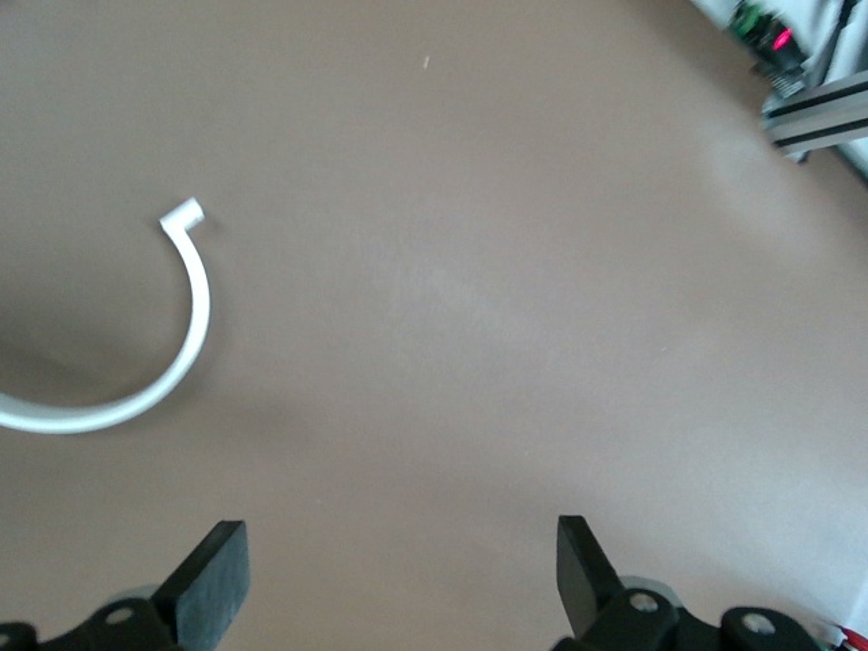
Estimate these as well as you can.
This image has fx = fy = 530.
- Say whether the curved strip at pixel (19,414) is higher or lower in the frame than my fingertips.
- higher
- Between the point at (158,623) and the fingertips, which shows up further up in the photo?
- the fingertips
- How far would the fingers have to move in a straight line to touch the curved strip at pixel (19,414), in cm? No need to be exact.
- 29cm
